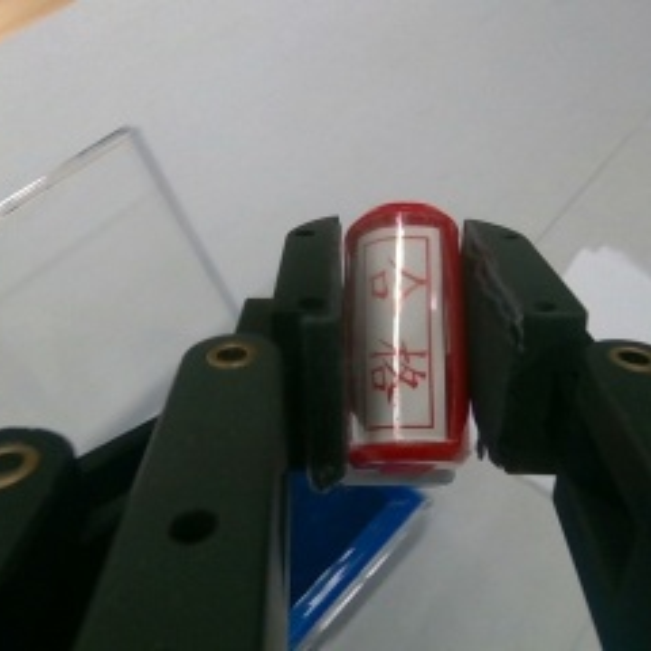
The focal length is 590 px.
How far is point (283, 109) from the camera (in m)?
0.296
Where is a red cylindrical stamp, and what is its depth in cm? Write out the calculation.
Pixel: (402, 250)
Edges: (402, 204), (410, 480)
Span in the image = sqrt((410 - 402)^2 + (480 - 204)^2) = 276 px
True span ≈ 5.0 cm
Distance = focal length * true span / span in the image = 590 * 5.0 / 276 = 10.7 cm
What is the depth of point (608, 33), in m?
0.331
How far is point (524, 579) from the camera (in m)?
0.186
